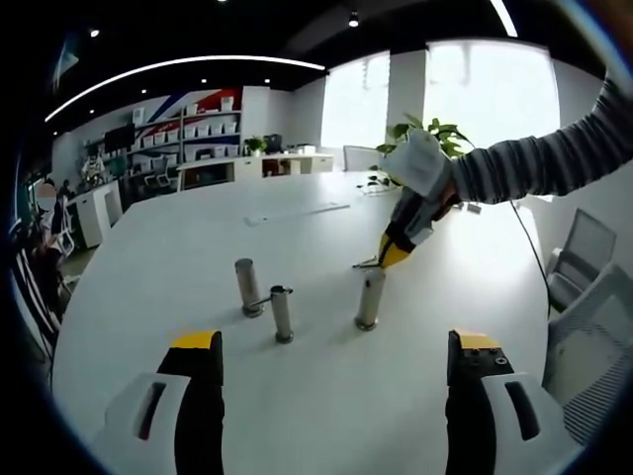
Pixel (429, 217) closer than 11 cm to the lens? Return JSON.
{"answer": false}

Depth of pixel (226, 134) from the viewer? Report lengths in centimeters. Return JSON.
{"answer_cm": 402.3}

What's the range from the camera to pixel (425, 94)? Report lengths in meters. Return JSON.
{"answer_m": 2.053}

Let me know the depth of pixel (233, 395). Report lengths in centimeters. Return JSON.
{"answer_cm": 12.7}

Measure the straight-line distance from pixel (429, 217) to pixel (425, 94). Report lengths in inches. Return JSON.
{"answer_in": 113.1}

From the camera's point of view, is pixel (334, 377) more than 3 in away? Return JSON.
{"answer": true}

